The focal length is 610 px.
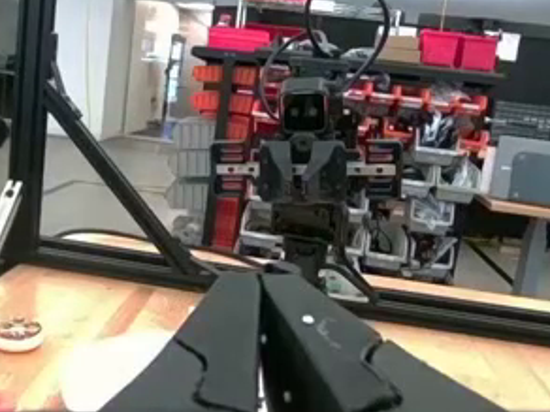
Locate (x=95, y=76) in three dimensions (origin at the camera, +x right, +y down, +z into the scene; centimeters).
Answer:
(-141.9, -102.5, 462.4)

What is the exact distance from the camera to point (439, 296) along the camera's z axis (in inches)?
33.26

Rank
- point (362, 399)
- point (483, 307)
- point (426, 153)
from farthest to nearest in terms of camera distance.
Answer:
point (426, 153) → point (483, 307) → point (362, 399)

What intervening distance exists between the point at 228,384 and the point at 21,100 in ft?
2.399

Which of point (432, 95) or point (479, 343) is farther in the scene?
point (432, 95)

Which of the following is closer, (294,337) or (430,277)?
(294,337)

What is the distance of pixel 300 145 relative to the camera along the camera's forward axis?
22.99 inches

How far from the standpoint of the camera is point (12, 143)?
72.2 cm

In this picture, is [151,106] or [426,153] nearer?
[426,153]

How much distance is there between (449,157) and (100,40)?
10.778ft

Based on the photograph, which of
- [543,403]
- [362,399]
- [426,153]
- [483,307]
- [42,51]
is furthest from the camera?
[426,153]

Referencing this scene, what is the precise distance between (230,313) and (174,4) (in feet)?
16.092

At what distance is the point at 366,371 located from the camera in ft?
0.225

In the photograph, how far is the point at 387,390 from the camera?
6.5 centimetres

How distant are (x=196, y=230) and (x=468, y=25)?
2.847 m

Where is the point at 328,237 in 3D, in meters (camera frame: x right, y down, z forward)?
(0.061, 0.037, 0.740)

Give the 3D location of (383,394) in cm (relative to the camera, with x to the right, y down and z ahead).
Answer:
(1.1, 1.9, 6.4)

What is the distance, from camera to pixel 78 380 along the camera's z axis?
472 millimetres

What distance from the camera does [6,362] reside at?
514mm

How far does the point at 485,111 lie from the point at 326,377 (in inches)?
93.80

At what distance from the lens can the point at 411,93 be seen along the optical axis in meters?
2.288

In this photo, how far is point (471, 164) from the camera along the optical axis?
2299 mm

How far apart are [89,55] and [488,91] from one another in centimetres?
327.6
